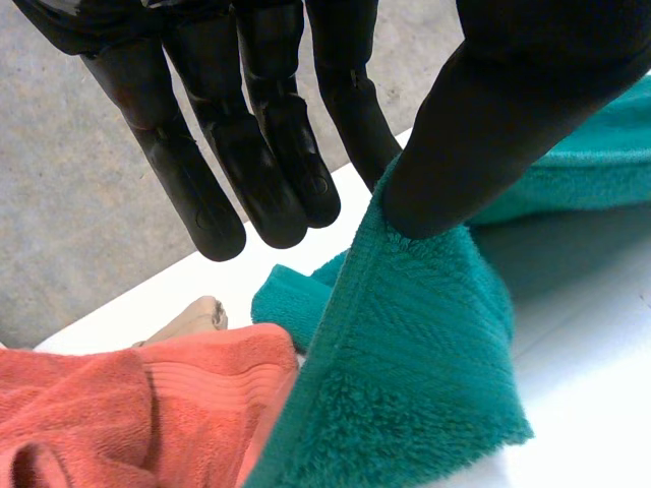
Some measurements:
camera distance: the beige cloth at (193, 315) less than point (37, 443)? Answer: no
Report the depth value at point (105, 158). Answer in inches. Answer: 23.8 in
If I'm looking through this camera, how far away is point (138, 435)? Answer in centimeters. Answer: 26.0 cm
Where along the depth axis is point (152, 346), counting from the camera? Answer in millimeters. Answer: 372 mm
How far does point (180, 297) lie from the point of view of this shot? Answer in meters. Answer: 0.544 m
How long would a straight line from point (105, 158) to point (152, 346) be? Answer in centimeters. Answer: 37.0 cm
